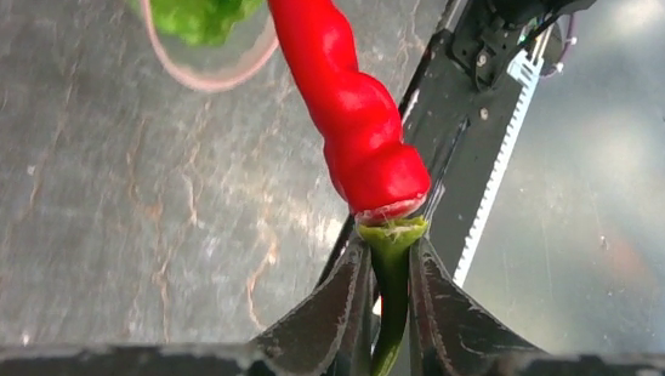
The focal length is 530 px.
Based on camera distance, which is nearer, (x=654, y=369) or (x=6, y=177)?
(x=654, y=369)

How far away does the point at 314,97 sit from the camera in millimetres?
134

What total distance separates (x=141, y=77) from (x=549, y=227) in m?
0.419

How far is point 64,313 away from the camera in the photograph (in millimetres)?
356

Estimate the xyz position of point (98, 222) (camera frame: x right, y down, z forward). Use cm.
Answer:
(-15.4, 2.3, 36.9)

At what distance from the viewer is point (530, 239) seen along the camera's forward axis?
532 millimetres

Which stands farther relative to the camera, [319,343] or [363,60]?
[363,60]

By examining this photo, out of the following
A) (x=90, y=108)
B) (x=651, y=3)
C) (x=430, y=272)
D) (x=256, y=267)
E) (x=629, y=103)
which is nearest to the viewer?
(x=430, y=272)

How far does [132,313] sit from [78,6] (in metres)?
0.212

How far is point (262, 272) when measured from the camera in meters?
0.412

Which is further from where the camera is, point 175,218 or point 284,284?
point 284,284

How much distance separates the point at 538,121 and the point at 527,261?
0.505 ft

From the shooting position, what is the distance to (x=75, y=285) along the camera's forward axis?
360mm

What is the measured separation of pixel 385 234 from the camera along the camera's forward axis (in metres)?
0.128

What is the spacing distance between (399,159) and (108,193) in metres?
0.295

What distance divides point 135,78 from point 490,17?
34.7cm

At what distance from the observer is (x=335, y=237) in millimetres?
441

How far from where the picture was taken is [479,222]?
50.5 centimetres

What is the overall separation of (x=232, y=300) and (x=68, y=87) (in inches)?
7.23

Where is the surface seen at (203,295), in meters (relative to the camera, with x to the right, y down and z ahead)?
(-0.091, 0.077, 0.393)

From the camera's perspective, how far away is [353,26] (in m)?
0.468

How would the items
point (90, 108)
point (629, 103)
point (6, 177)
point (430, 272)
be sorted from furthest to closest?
1. point (629, 103)
2. point (90, 108)
3. point (6, 177)
4. point (430, 272)

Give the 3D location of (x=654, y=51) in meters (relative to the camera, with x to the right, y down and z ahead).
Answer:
(0.440, -0.187, 0.662)
